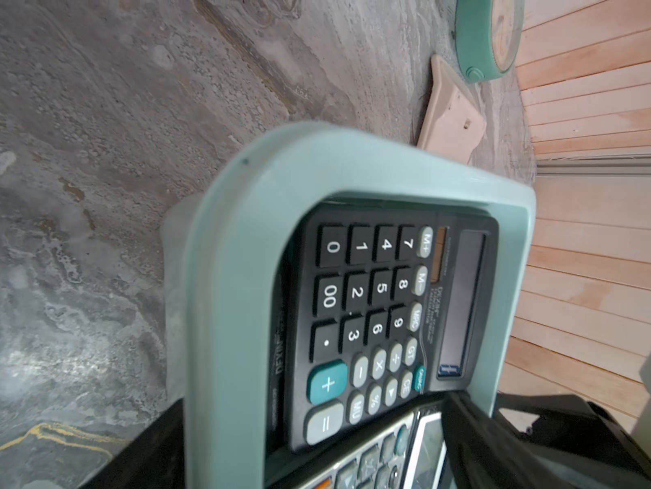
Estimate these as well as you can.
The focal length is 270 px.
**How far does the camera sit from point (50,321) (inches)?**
5.3 inches

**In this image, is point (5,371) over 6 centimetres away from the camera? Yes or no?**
yes

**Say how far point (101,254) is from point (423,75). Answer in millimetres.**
343 millimetres

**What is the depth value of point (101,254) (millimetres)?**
145 millimetres

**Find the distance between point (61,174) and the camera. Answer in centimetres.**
13.0 centimetres

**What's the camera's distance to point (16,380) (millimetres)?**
130 millimetres

